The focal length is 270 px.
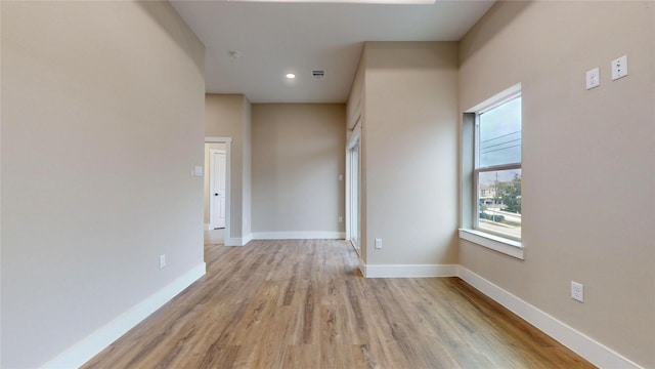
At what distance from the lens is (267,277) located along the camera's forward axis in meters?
3.21

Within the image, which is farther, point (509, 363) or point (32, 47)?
point (509, 363)

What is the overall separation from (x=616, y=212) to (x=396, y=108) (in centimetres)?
211

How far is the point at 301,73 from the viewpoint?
408 centimetres

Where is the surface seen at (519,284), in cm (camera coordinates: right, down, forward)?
(155, 81, 222)

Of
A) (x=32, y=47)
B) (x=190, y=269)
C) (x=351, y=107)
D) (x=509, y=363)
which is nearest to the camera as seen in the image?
(x=32, y=47)

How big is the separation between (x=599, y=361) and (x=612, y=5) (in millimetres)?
1997

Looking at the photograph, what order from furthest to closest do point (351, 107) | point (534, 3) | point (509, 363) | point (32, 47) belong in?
point (351, 107) → point (534, 3) → point (509, 363) → point (32, 47)

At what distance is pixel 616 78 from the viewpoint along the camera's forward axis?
1.49m

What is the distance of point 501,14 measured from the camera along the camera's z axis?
243 centimetres

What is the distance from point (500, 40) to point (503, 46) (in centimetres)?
8

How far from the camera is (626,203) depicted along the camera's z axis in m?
1.45

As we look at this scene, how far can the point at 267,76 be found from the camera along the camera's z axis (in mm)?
4184

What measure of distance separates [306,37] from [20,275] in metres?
2.99

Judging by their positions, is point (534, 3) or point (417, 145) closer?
point (534, 3)

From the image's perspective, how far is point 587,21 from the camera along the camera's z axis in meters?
1.66

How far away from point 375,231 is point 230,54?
2841 mm

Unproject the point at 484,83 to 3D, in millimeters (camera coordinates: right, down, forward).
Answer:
(1532, -983, 2674)

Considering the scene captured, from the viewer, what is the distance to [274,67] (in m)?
3.85

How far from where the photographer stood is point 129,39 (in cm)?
204

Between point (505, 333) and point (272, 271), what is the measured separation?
2.46 metres

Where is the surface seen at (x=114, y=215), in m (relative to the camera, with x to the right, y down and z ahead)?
(-1.46, 0.21, 1.88)
